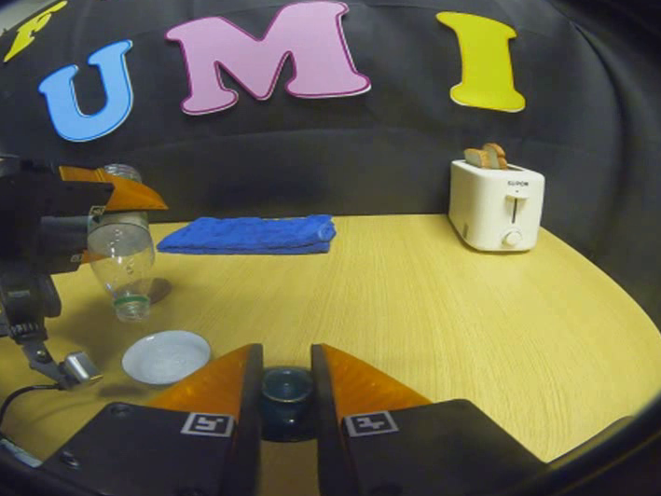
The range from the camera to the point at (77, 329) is 308 mm.
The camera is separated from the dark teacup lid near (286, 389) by 107 mm.
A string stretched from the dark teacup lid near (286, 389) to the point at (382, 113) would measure 576 mm.
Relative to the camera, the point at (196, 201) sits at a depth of 655 mm.
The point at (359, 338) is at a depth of 317 mm.
